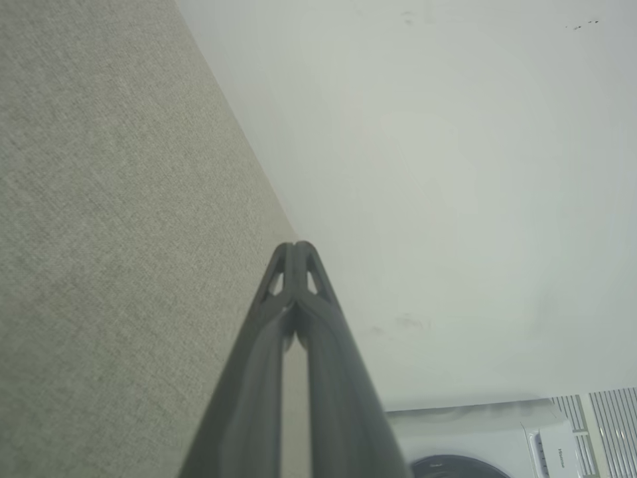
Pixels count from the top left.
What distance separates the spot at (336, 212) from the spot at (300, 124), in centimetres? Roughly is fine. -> Estimated: 21 centimetres.
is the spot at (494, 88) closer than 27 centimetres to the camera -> No
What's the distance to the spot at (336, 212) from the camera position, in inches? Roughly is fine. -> Around 29 inches.
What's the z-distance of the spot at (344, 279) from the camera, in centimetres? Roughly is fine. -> The spot at (344, 279) sits about 86 centimetres away.
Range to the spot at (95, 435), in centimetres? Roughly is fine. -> 15 centimetres.
